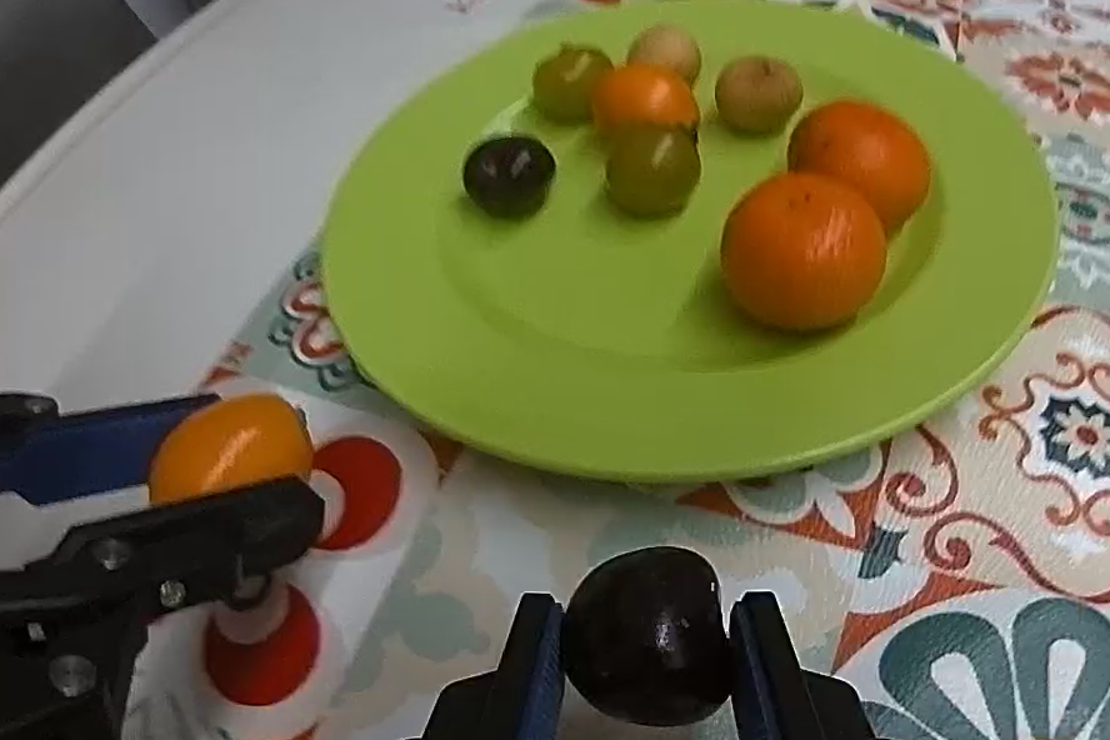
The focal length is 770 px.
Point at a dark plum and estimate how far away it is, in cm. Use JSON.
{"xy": [651, 635], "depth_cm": 10.9}
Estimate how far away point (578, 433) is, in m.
0.165
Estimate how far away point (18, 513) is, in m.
0.191
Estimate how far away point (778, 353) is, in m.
0.183
